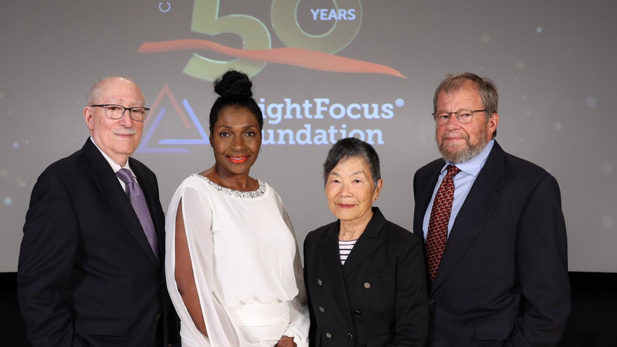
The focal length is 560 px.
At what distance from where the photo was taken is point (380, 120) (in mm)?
6499

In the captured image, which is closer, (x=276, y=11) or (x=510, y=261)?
(x=510, y=261)

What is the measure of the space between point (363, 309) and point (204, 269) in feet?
1.82

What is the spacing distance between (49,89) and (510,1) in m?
5.35

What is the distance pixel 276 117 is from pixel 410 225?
79.8 inches

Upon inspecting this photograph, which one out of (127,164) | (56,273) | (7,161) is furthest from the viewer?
(7,161)

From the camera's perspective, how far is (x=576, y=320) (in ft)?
18.8

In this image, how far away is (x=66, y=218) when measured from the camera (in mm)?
1826

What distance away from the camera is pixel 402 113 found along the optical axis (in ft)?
21.4

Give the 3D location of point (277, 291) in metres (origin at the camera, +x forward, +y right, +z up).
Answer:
(2.01, -0.11, -0.42)

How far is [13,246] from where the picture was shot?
6.39 m

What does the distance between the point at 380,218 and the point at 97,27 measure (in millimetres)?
5416

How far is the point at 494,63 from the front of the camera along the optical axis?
21.6 ft

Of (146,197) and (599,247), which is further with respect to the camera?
(599,247)

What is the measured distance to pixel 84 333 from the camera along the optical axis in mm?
1872

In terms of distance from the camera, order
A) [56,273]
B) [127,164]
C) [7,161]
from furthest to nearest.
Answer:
1. [7,161]
2. [127,164]
3. [56,273]

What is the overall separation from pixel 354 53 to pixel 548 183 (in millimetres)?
4778

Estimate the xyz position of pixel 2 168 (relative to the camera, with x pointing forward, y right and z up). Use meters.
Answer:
(6.34, -3.53, 0.06)

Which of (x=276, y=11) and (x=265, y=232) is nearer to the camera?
(x=265, y=232)

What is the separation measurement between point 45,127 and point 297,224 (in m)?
3.11

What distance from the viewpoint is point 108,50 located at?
20.8 ft

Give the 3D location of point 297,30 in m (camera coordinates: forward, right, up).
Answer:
(6.39, -0.13, 1.61)

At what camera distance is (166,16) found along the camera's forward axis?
635 centimetres
